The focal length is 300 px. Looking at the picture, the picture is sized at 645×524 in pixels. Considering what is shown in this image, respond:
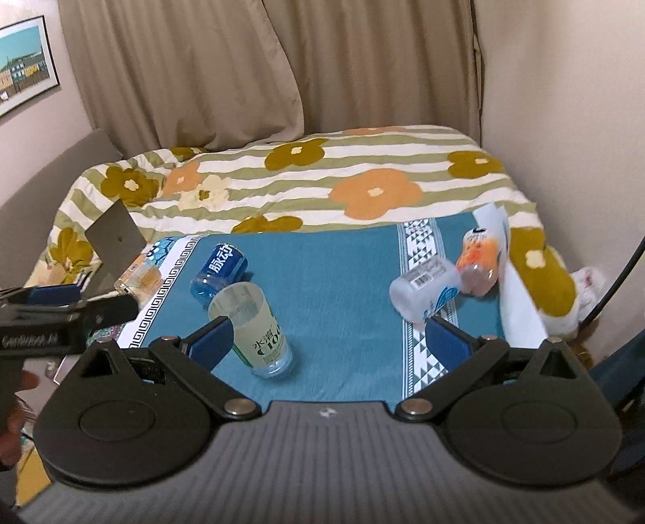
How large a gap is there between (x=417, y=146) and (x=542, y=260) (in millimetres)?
761

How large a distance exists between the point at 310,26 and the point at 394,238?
48.15 inches

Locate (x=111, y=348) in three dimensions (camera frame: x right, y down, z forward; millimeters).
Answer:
(-65, 30, 70)

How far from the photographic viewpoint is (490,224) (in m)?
0.44

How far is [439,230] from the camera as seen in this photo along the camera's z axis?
1.591 ft

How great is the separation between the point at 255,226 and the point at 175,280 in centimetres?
44.3

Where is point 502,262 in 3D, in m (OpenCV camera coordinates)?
(0.226, 0.015, 0.339)

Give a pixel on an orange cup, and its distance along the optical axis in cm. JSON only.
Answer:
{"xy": [480, 260], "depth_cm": 34.4}

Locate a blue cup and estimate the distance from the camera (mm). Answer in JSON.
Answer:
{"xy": [219, 272], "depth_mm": 409}

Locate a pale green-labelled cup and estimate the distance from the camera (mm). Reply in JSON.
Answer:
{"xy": [252, 324], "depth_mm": 276}

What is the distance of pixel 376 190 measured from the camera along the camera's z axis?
36.84 inches

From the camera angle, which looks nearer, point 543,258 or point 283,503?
point 283,503

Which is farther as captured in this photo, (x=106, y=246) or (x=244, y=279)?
(x=106, y=246)

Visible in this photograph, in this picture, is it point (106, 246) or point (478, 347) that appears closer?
point (478, 347)

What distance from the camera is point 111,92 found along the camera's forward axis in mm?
1244

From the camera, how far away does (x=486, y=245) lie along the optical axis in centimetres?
36.2

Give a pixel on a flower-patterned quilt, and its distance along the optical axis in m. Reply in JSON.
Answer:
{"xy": [306, 181], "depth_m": 1.052}

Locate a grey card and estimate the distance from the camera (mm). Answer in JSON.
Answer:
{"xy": [115, 237], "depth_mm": 810}

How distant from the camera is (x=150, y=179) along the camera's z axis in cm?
131.9

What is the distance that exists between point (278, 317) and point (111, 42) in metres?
1.79

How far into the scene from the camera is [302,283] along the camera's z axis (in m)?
0.45

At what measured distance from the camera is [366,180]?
3.237 ft

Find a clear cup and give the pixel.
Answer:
(425,287)
